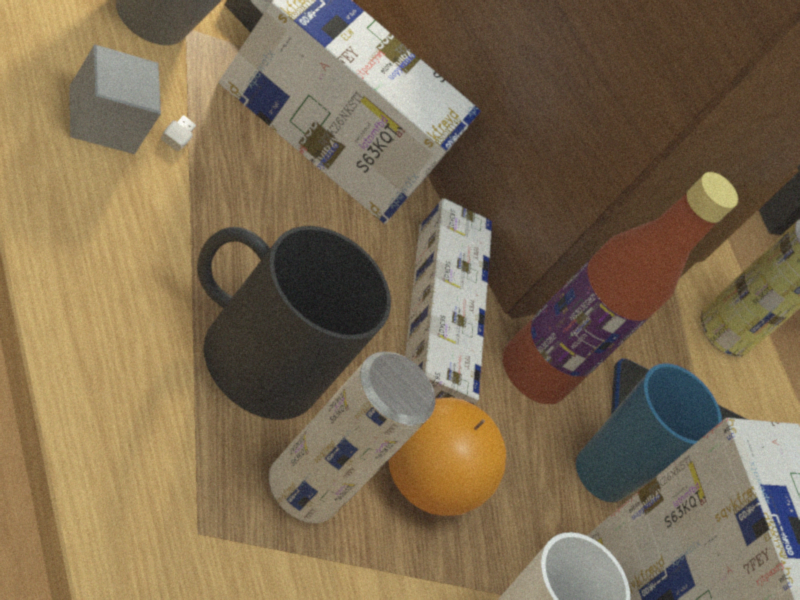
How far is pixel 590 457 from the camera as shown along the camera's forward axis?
4.491 ft

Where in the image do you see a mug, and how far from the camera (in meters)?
(273,335), 1.206 meters

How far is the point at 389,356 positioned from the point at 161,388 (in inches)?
6.61

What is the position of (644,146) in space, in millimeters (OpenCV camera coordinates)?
(172, -108, 1317)

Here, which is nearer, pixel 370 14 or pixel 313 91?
pixel 313 91

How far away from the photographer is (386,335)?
136.5 centimetres

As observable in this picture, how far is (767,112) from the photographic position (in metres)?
1.322

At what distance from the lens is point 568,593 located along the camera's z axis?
1.231m

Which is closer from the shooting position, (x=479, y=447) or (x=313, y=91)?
(x=479, y=447)

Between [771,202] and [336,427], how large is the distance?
2295 mm

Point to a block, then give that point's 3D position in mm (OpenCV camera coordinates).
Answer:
(114, 99), at (-197, -138, 1292)

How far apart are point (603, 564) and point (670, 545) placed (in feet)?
0.148

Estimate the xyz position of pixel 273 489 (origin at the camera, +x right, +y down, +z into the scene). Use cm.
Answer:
(-8.2, 12.3, 122.0)

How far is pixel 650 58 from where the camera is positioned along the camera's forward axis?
1303mm

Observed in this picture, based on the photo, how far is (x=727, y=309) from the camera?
5.019 feet

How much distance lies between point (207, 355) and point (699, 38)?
0.396 metres

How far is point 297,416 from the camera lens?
1.276 m

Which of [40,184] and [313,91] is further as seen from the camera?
[313,91]

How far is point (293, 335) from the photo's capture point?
119.8cm
